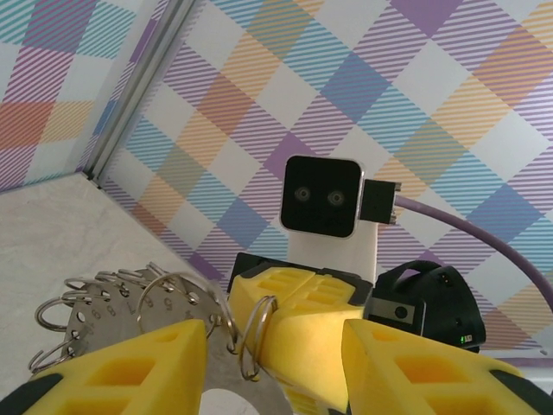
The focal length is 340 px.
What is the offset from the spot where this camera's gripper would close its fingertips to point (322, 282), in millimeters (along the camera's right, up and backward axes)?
(21, 4, -51)

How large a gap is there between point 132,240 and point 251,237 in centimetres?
24.1

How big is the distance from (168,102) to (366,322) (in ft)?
2.30

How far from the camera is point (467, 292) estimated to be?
0.718 ft

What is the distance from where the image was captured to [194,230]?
771 millimetres

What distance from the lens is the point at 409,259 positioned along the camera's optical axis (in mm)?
682

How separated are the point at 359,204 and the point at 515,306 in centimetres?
66.6

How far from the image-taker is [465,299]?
21.7 cm

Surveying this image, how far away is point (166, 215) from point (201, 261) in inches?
5.25

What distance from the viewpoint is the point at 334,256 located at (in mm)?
186

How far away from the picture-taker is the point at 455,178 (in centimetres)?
60.5

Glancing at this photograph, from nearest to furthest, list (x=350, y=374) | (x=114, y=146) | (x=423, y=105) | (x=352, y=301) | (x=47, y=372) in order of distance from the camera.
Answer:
(x=47, y=372) < (x=350, y=374) < (x=352, y=301) < (x=423, y=105) < (x=114, y=146)

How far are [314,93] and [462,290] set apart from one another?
48.2 centimetres

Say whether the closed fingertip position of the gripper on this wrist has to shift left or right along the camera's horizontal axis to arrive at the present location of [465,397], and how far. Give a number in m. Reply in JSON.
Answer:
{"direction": "right", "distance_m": 0.033}

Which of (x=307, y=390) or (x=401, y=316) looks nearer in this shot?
(x=307, y=390)

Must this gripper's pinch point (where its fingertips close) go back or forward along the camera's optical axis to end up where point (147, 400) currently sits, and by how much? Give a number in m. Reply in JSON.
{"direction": "back", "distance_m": 0.037}

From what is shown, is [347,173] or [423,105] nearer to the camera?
[347,173]

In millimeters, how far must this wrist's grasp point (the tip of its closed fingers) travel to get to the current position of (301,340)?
12

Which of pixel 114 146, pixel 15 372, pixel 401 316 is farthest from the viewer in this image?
pixel 114 146

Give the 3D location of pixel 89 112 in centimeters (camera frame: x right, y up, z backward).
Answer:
(-34.5, 18.1, -63.7)

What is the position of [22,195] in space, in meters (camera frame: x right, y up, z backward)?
(-0.431, 0.022, -0.579)

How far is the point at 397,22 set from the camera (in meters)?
0.55

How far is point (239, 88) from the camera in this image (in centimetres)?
65.2

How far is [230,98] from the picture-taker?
0.66 m

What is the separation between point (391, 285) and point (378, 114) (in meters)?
0.44

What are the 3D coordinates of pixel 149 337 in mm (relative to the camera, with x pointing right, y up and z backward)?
(-28, -30, -79)

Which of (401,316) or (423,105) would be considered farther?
(423,105)
